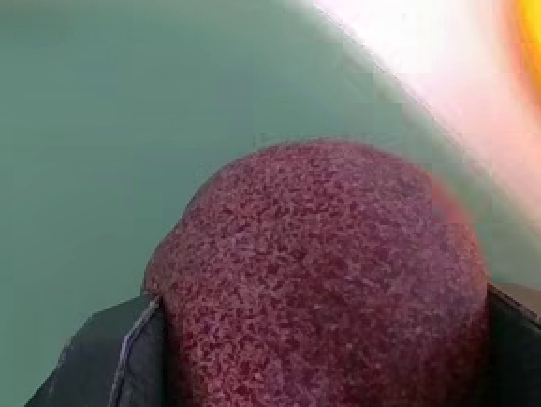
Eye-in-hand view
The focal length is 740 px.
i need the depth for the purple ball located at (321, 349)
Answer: 3.2 in
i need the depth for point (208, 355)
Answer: 3.4 in
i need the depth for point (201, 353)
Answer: 3.4 in
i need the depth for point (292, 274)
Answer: 3.4 in
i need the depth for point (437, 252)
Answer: 3.6 in
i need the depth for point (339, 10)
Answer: 8.5 in
